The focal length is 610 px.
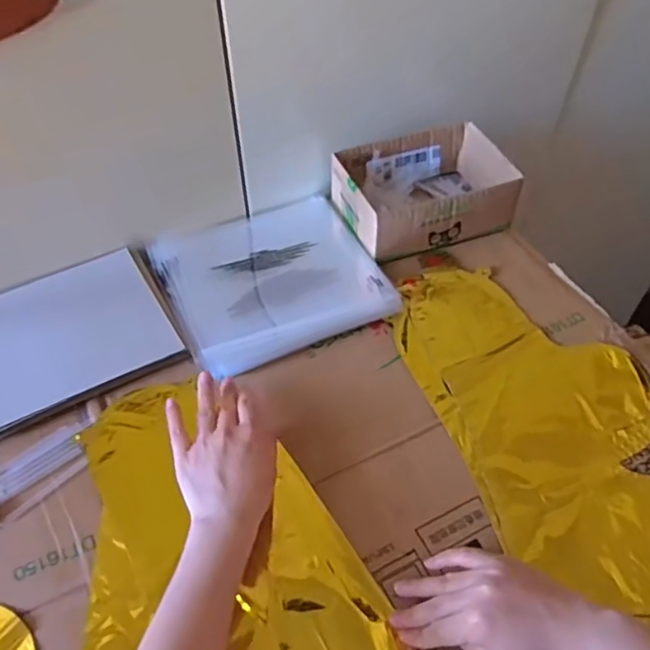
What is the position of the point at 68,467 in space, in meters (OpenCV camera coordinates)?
(-0.228, 0.128, 0.538)

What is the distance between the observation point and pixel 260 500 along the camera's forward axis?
490mm

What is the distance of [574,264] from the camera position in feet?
4.707

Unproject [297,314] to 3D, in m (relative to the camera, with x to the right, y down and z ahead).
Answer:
(-0.029, -0.009, 0.654)

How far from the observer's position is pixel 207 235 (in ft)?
2.402

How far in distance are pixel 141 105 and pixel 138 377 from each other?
0.294 m

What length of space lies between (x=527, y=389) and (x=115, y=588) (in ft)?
1.325

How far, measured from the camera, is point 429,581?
0.450 meters

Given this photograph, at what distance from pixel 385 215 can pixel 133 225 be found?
0.289 metres

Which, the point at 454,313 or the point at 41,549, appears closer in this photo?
the point at 41,549

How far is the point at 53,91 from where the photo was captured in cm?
63.4

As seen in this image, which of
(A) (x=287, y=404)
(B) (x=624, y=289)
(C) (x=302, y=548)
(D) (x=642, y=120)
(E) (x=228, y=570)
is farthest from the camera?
(B) (x=624, y=289)

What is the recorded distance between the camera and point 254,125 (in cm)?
73.7

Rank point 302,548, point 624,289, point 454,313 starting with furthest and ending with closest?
point 624,289 → point 454,313 → point 302,548

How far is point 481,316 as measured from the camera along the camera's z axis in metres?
0.653

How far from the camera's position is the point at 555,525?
50.2 cm

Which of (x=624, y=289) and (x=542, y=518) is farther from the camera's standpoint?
(x=624, y=289)

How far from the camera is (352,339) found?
634mm

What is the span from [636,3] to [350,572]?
3.763ft

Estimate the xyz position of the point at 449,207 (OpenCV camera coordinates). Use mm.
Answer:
(137, -127, 680)

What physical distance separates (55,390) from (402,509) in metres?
0.348

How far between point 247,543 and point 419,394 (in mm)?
224
